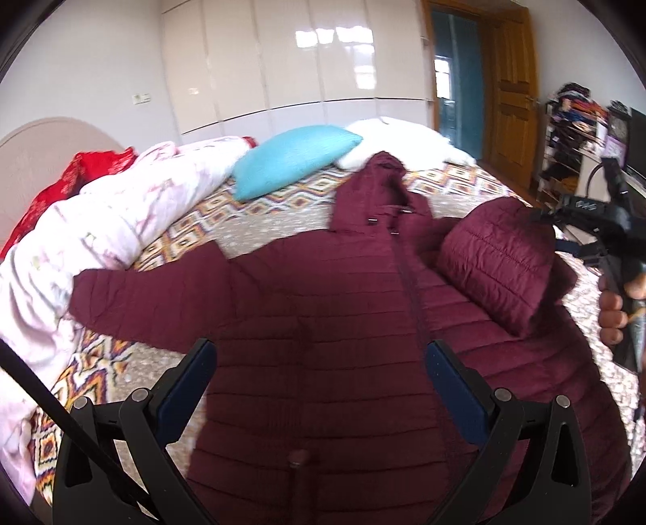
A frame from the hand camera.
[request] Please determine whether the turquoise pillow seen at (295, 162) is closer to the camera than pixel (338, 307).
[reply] No.
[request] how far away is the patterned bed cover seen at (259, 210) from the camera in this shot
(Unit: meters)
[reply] 0.659 m.
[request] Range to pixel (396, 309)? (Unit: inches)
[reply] 11.9 in.
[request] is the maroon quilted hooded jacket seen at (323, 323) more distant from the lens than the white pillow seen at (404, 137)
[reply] No.
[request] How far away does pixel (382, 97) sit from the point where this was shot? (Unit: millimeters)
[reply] 1580 mm.
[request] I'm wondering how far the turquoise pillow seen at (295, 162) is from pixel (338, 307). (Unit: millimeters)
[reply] 520 mm.
